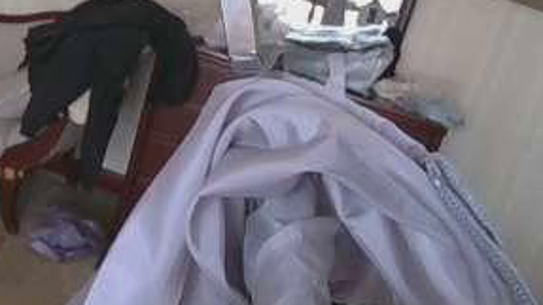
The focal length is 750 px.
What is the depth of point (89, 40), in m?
2.680
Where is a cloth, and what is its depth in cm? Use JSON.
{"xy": [86, 50], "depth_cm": 267.1}
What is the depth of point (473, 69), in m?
3.310
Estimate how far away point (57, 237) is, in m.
2.868
